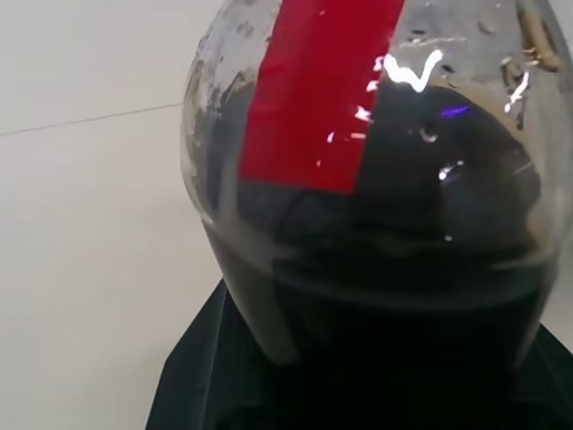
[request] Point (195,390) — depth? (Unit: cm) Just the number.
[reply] 6.2
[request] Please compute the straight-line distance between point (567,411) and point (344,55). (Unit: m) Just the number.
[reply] 0.056
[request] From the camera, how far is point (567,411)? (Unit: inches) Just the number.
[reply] 2.5
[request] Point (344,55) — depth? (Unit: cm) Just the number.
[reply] 7.4
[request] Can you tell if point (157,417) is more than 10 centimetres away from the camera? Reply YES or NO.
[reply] NO
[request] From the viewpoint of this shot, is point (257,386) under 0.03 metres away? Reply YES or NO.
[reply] NO
